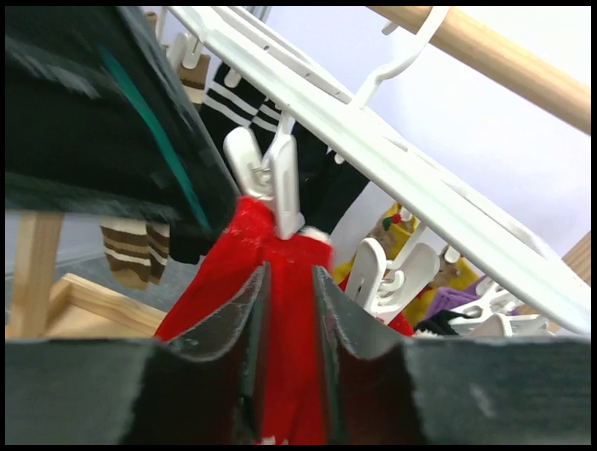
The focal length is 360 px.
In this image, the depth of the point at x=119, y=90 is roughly 6 cm.
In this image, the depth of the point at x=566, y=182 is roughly 47 cm.
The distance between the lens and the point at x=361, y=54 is 60 cm.
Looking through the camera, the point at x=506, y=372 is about 3 cm away.
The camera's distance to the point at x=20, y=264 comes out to 38 cm.
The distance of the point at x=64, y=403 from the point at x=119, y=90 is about 5 cm.
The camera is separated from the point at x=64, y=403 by 3 cm.
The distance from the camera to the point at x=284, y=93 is 14 cm.
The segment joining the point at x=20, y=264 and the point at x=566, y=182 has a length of 67 cm.
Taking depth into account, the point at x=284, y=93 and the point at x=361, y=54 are 52 cm apart.
